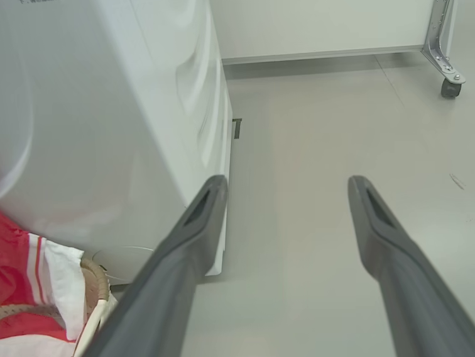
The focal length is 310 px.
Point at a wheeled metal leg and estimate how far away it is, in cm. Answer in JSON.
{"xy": [433, 50], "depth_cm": 89.9}
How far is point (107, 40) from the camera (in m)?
0.223
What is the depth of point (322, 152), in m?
0.720
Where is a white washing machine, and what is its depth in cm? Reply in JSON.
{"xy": [53, 20], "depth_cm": 21.0}
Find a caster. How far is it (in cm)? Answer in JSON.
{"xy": [449, 91], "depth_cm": 81.6}
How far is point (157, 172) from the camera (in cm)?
32.0
